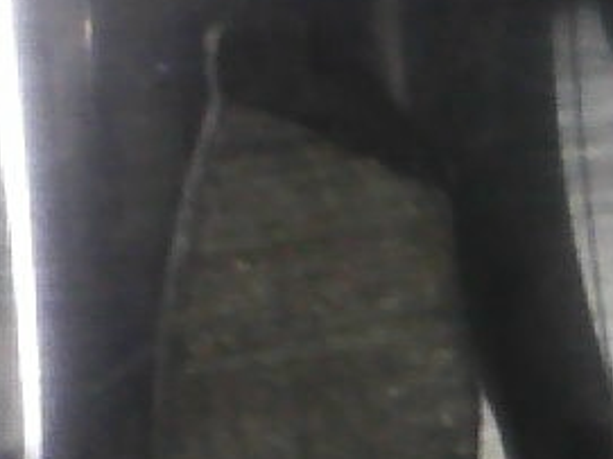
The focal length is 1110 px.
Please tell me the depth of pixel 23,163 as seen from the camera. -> 12.2 cm
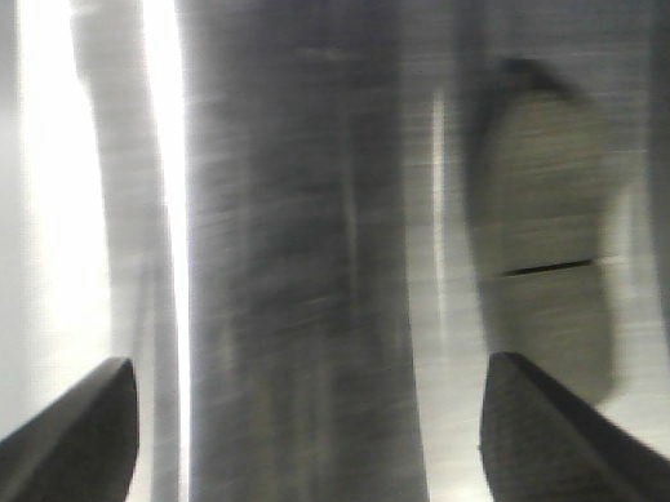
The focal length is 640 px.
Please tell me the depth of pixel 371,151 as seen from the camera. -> 20.5 cm
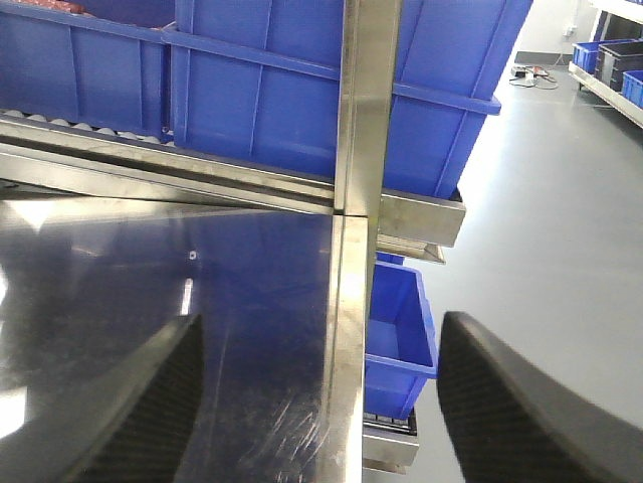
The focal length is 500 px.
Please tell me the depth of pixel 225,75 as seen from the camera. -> 71.2 cm
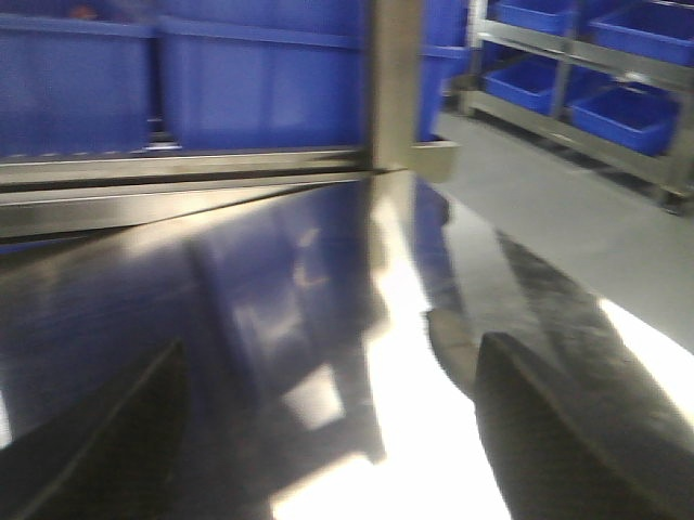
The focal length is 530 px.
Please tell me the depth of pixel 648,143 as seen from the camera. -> 252.0 cm
